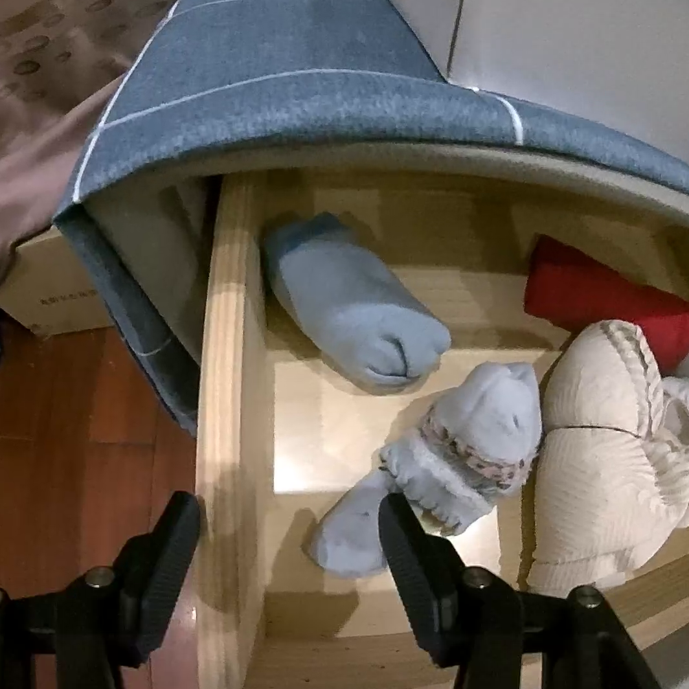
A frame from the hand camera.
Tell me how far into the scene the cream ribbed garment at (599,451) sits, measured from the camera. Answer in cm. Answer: Approx. 13.9 cm.
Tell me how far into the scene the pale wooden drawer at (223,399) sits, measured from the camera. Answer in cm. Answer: Approx. 13.9 cm.
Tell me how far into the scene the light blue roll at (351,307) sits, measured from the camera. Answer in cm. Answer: Approx. 17.7 cm.
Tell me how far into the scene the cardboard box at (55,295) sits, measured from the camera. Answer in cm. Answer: Approx. 49.5 cm.
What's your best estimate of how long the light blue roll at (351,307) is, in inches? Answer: Approx. 4.3 in.
